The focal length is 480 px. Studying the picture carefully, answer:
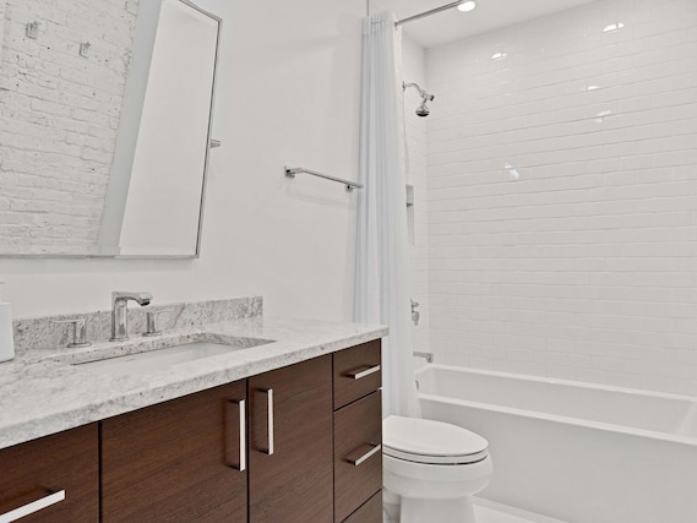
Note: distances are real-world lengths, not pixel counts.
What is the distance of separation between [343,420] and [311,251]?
99 centimetres

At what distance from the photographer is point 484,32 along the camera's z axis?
3246 millimetres

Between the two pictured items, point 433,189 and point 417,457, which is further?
point 433,189

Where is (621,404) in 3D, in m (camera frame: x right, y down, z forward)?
(1.48, 0.78, 2.60)

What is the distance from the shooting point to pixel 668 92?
2682 millimetres

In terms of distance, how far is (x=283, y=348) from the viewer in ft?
3.80

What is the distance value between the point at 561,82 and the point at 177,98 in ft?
8.04

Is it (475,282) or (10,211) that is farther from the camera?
(475,282)

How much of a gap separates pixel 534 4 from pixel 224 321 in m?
2.67

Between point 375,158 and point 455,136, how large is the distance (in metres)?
1.14

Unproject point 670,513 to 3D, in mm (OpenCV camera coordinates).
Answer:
(1306, 1023, 1946)

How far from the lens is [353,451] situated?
141 centimetres

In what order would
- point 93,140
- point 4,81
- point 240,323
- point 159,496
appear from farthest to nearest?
point 240,323 > point 93,140 > point 4,81 > point 159,496

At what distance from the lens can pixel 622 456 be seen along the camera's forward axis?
2.05 meters

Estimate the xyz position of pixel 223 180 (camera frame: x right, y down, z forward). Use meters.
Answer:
(-0.46, -0.29, 1.74)

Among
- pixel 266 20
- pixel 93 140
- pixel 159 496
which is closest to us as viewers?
pixel 159 496

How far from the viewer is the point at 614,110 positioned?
2.83m

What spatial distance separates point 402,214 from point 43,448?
1924 millimetres

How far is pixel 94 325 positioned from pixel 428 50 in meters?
3.06

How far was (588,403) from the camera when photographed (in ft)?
8.80

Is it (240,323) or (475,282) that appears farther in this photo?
(475,282)

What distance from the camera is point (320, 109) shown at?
2265 millimetres

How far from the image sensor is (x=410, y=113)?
3.27m
